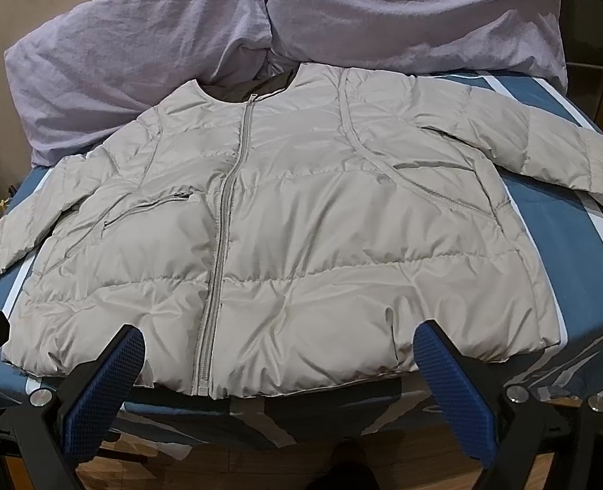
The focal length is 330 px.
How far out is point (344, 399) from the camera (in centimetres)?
21.3

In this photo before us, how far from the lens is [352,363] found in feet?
0.61

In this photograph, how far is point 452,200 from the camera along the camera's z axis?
0.26 m

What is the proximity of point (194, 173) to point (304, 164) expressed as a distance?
0.12 metres

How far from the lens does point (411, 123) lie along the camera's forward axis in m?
0.35

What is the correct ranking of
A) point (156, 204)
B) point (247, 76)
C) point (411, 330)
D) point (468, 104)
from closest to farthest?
1. point (411, 330)
2. point (156, 204)
3. point (468, 104)
4. point (247, 76)

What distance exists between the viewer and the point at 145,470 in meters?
0.79

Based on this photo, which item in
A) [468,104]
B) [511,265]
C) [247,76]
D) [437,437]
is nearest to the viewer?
[511,265]

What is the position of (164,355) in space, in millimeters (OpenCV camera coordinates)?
(-91, 75, 201)

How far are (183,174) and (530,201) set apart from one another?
1.222ft

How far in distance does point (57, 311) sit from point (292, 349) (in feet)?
0.73

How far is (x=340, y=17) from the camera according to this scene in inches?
17.29

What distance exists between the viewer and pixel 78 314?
0.22 meters

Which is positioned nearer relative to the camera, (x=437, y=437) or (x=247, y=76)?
(x=247, y=76)

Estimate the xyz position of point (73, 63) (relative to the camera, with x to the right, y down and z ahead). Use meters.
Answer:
(-0.405, -0.326, 0.423)

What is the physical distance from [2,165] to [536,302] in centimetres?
122.0

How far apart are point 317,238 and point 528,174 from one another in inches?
9.77

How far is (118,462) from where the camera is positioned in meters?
0.81

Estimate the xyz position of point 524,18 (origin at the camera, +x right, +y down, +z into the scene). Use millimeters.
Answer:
(441, -425, 414)

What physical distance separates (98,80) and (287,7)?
0.35 meters

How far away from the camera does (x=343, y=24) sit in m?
0.45

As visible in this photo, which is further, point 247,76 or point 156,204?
point 247,76

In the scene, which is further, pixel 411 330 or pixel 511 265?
pixel 511 265
